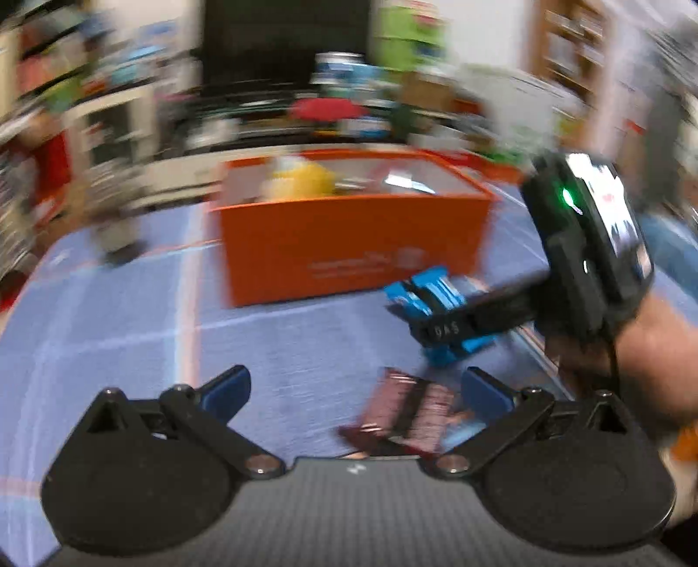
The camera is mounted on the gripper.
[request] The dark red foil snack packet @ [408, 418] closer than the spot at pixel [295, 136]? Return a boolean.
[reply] True
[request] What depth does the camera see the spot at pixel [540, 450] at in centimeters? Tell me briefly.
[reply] The depth at the spot at pixel [540, 450] is 5.7 cm.
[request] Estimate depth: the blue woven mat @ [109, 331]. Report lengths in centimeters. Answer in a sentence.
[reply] The estimated depth of the blue woven mat @ [109, 331] from the camera is 25.4 cm.
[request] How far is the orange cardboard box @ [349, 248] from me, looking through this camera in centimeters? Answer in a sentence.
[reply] Measured from the camera, the orange cardboard box @ [349, 248] is 29.6 cm away.
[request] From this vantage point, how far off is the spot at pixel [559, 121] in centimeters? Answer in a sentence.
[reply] Along the camera's viewing axis, the spot at pixel [559, 121] is 174.3 cm out.
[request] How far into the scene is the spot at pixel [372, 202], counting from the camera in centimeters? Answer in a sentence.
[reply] From the lens, the spot at pixel [372, 202] is about 27.4 cm away.
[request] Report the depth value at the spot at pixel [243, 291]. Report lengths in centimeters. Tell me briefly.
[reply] The depth of the spot at pixel [243, 291] is 29.1 cm.
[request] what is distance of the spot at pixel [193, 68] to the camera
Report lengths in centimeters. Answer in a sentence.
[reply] The picture puts the spot at pixel [193, 68] at a depth of 127.3 cm.
